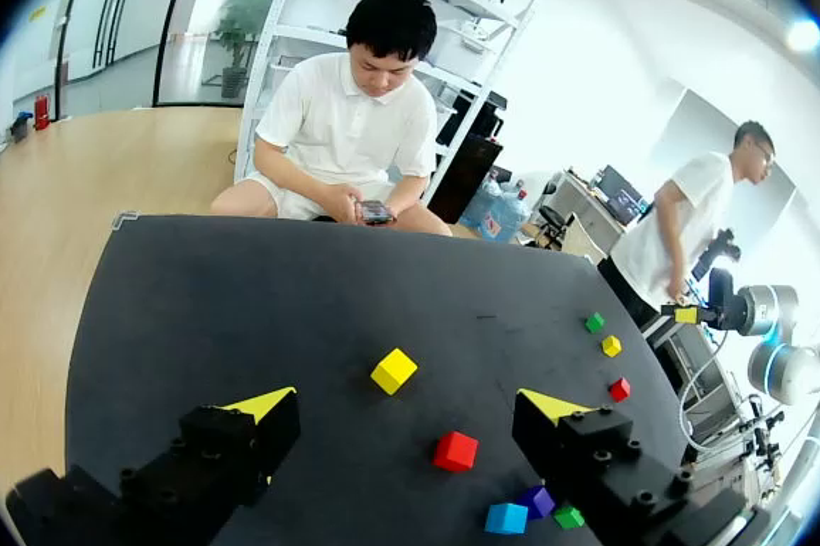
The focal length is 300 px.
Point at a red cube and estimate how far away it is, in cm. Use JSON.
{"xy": [456, 453], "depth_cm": 24.5}
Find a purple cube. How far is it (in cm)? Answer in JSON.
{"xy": [541, 501], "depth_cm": 23.0}
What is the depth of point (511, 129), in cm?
220.3
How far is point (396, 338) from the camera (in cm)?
34.9
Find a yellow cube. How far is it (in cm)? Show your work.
Pixel: (392, 370)
Edge pixels: (379, 386), (408, 357)
Apparent span = √((408 − 379)² + (386 − 357)²) = 41 px
True span ≈ 4.2 cm
Distance from the camera = focal length × true span ÷ apparent span = 300 × 4.2 ÷ 41 = 30.7 cm
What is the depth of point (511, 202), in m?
2.06
